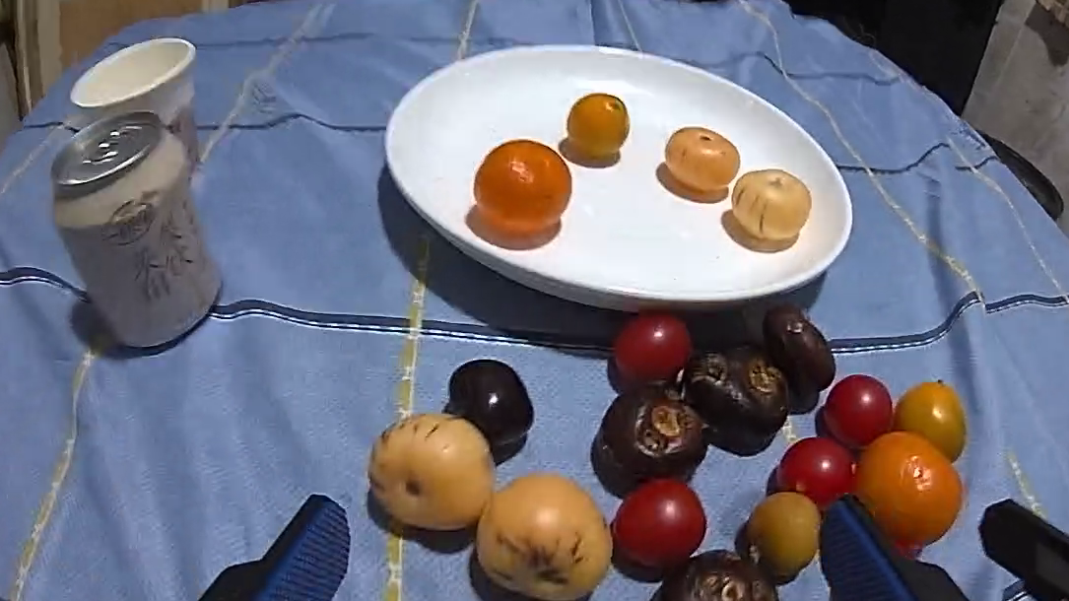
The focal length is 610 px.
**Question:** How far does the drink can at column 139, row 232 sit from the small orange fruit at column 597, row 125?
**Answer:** 0.239m.

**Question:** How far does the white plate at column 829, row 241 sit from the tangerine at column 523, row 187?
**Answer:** 0.157m.

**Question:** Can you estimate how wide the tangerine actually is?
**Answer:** 0.045m.

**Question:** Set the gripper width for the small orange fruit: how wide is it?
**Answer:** 0.035m.

